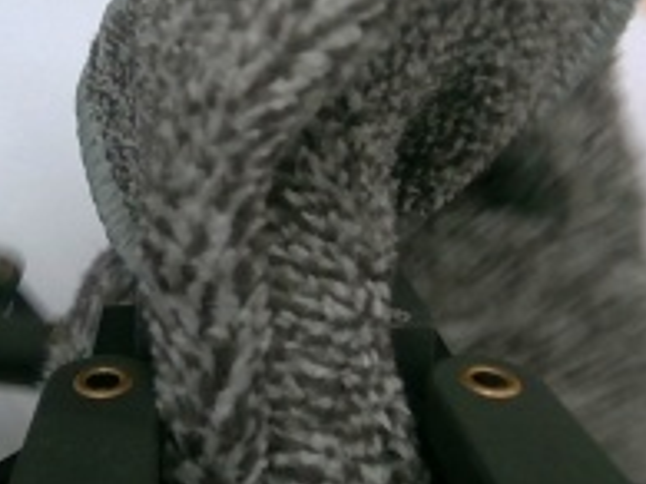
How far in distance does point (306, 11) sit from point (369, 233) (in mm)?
25

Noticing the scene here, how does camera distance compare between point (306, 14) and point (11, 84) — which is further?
point (11, 84)

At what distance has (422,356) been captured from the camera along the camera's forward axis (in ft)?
0.274

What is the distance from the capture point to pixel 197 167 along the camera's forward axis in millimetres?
69

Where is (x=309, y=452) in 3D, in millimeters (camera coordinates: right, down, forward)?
(-2, 20, 69)

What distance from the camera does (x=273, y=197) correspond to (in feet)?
0.243

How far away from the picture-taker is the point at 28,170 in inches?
10.69

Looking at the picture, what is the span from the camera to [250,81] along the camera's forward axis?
0.221 feet

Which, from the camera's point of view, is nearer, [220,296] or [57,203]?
[220,296]

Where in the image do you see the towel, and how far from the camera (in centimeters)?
(323, 140), 7.7 centimeters

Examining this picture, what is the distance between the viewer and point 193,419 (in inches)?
2.68

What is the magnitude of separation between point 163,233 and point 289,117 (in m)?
0.017

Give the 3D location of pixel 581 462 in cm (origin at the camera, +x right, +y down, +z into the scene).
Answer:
(2.2, 1.9, 6.8)

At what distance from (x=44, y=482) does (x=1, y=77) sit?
27.5cm

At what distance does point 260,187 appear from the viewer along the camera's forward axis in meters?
0.070

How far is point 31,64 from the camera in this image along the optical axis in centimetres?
29.5

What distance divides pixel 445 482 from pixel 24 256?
0.724 ft
